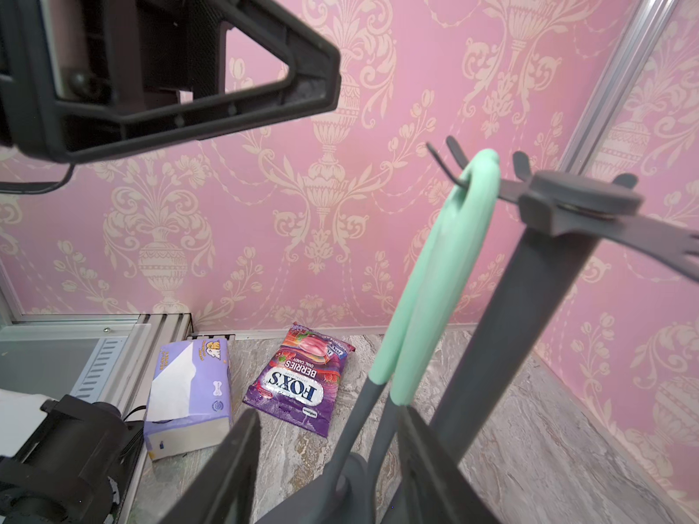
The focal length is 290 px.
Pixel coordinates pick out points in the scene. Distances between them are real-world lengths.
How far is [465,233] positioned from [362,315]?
0.602 m

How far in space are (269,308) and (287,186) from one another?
252 millimetres

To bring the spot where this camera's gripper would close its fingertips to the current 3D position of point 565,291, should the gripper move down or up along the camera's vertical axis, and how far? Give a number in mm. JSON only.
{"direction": "up", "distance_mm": 40}

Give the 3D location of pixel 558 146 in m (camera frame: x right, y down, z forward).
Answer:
(0.394, -0.205, 0.590)

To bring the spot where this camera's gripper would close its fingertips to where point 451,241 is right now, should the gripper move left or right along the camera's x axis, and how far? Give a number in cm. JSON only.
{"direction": "right", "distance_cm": 4.0}

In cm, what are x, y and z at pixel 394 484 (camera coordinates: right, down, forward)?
(5.7, 27.4, 39.8)

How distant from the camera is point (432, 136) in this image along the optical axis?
515 mm

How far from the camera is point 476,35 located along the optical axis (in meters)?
0.453

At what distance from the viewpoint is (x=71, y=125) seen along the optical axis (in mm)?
76

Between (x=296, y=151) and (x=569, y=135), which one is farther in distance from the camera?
(x=569, y=135)

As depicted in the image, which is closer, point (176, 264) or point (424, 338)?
point (424, 338)

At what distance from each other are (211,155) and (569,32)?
23.43 inches

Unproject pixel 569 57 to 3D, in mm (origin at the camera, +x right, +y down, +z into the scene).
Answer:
(361, -315, 510)

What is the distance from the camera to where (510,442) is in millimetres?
484

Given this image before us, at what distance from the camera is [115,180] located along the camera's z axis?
0.422 metres

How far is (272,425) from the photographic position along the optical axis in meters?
0.426

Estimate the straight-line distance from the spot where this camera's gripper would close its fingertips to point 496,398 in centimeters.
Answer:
6.9

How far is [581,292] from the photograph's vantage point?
61.0 centimetres

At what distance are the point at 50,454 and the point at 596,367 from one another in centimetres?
78.5

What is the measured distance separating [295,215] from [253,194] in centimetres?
8.1

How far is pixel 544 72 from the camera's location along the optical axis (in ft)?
1.674

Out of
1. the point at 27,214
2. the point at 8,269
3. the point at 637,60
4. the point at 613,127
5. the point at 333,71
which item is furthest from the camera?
the point at 613,127

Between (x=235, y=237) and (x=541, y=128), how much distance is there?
58.6 centimetres

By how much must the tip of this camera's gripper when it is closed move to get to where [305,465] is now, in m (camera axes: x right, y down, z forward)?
(-0.053, 0.204, 0.297)

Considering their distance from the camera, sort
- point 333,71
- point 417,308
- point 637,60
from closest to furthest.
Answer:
point 333,71
point 417,308
point 637,60

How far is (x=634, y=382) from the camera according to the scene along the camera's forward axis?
0.528m

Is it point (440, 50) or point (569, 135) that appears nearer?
point (440, 50)
